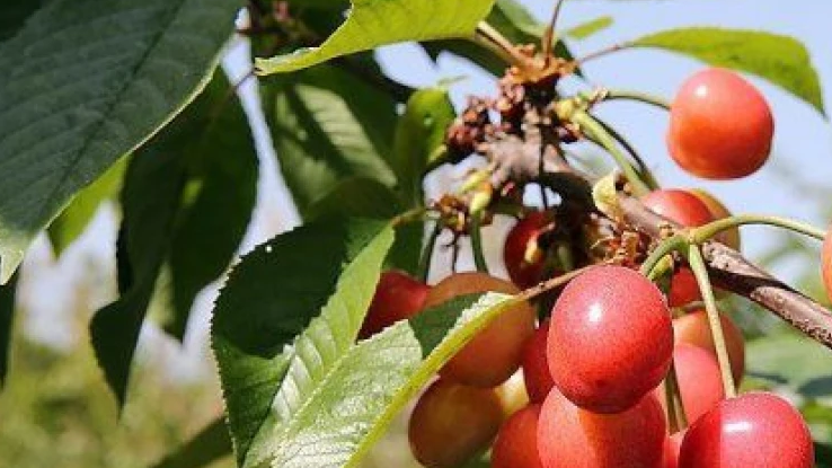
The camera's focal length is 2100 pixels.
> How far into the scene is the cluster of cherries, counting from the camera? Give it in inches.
12.1
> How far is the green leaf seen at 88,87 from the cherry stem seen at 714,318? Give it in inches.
4.3
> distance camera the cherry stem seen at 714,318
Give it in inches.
12.7
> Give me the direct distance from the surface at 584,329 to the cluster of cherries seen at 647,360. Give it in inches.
0.4
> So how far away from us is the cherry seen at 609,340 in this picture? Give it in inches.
11.8
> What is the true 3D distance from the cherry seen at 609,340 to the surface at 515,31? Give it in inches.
4.4
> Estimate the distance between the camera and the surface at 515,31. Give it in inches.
15.6
